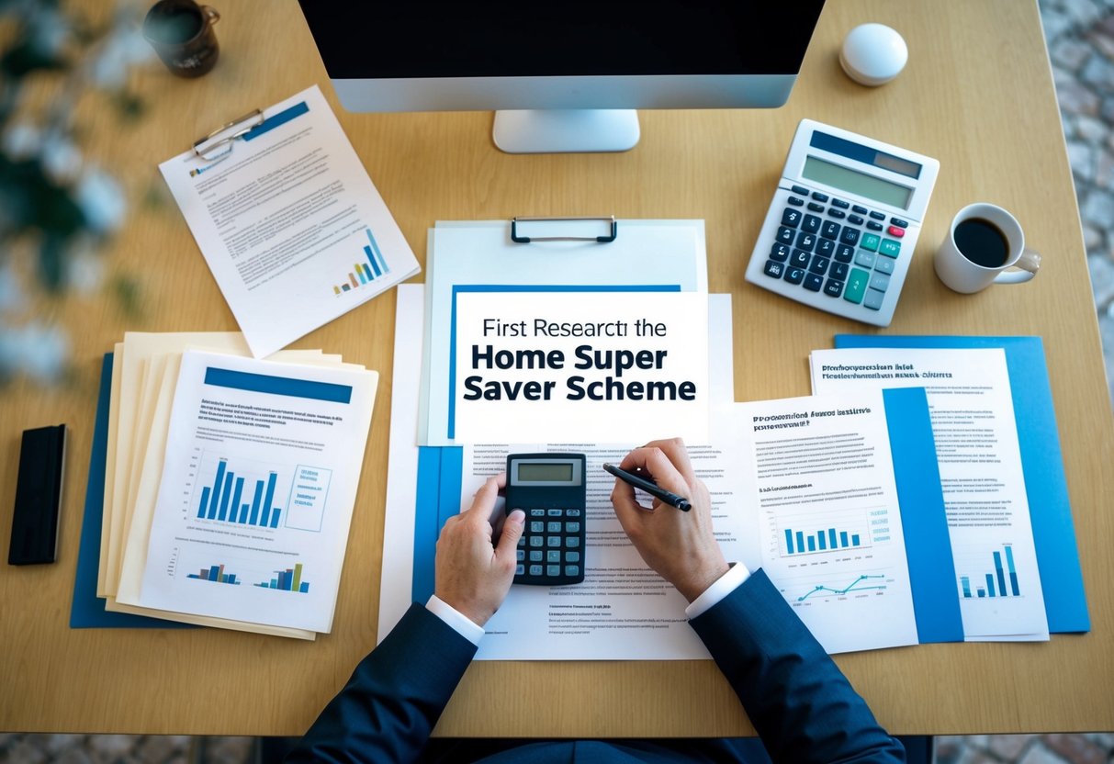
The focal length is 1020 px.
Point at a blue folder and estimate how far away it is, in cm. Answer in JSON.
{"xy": [1031, 464], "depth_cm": 97.9}
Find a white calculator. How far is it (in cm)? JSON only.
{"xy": [842, 221], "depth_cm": 101.5}
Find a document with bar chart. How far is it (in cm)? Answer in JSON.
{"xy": [965, 475], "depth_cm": 97.4}
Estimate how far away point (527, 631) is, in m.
0.944
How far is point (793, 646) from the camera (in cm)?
90.4
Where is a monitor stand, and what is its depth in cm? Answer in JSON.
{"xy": [565, 130], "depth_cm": 105.5}
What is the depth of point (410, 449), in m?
0.985
